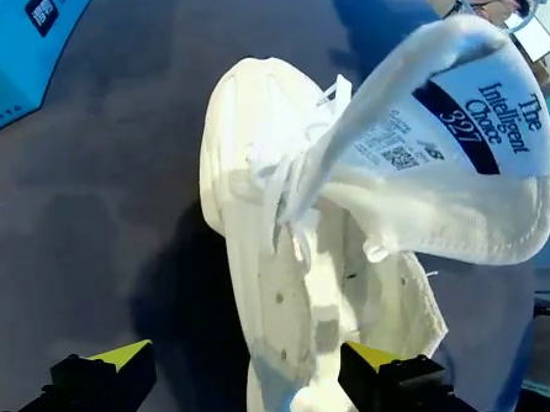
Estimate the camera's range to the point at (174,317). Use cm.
It's 15.9cm away.

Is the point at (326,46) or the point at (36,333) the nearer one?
The point at (36,333) sits closer.

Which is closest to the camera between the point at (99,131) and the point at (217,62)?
That's the point at (99,131).

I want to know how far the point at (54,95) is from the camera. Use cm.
It's 18.3cm away.

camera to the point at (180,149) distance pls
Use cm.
It's 18.9cm away.

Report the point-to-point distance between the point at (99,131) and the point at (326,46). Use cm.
Straight line: 24.2cm.

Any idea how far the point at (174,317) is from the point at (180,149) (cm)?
Looks like 12.5cm.

